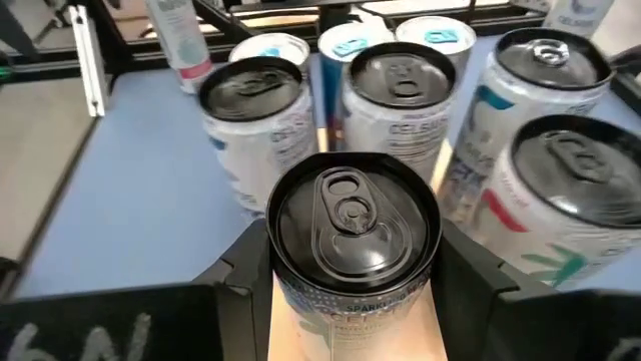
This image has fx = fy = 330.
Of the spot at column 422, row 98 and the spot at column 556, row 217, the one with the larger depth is the spot at column 422, row 98.
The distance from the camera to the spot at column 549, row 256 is 12.3 centimetres.
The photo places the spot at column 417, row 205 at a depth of 10.5 centimetres.
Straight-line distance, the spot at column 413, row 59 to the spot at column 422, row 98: 3.1 centimetres.
